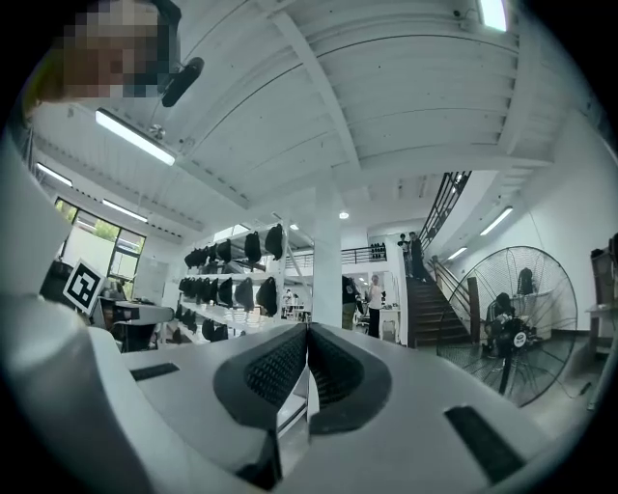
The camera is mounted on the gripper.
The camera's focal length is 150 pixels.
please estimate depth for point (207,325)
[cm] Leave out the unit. 119.0
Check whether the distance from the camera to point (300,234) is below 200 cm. Yes.
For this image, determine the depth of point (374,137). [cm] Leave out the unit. 126.3
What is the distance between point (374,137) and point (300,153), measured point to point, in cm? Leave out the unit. 85.1
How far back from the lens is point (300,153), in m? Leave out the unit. 1.541
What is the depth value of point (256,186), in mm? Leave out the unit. 2061
